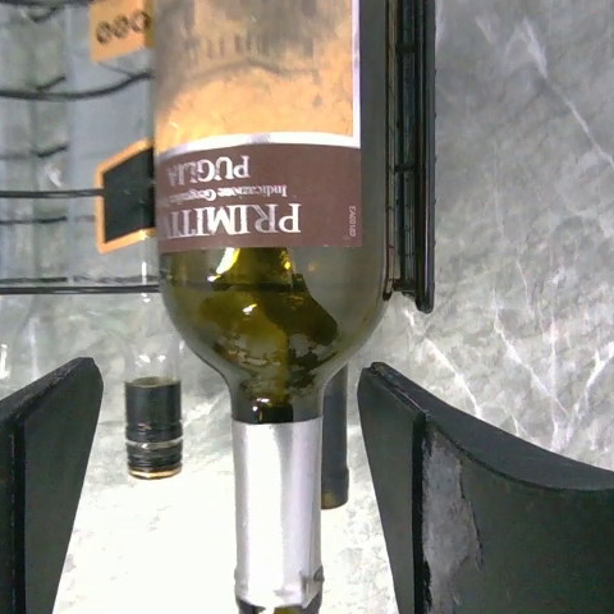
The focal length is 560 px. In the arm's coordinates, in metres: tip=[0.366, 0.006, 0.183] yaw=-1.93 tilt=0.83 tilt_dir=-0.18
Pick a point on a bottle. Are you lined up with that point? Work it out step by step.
Bottle: at (273, 233)
Spot straight below the gripper: (236, 368)
Gap right in the picture ~ 0.012 m
Gap up in the picture ~ 0.037 m
Picture right, in the arm's axes = (cos(yaw), sin(yaw)) = (cos(-1.93), sin(-1.93)) = (-0.352, -0.936)
Picture up, in the arm's axes = (-sin(yaw), cos(yaw)) = (0.936, -0.352)
Move = gap right * picture right + gap up * picture up = 0.012 * (-0.352, -0.936) + 0.037 * (0.936, -0.352) = (0.030, -0.024) m
New position = tip + move = (0.366, 0.006) + (0.030, -0.024) = (0.396, -0.018) m
Length of the move = sqrt(0.030**2 + (-0.024)**2) = 0.038 m
Lined up (within 0.02 m)? 0.038 >= 0.02, so no
